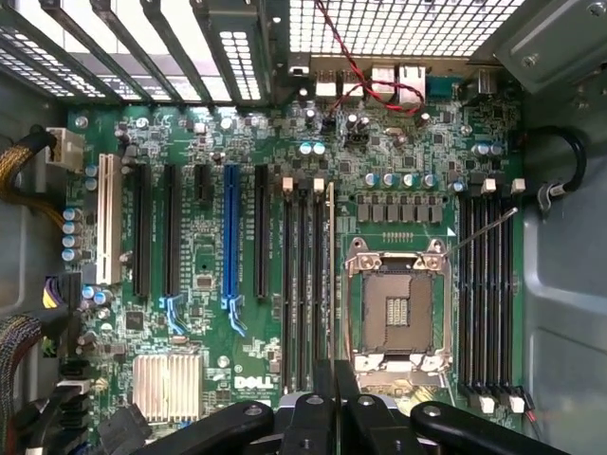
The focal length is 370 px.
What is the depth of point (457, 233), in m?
0.266
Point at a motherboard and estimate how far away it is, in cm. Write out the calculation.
Pixel: (248, 245)
Edge pixels: (68, 268), (521, 257)
Apparent span = sqrt((521 - 68)^2 + (268 - 257)^2) = 453 px
Physical span ≈ 32.0 cm
Distance = focal length * physical span / apparent span = 370 * 32.0 / 453 = 26.1 cm
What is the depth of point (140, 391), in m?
0.250
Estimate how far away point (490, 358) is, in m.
0.261
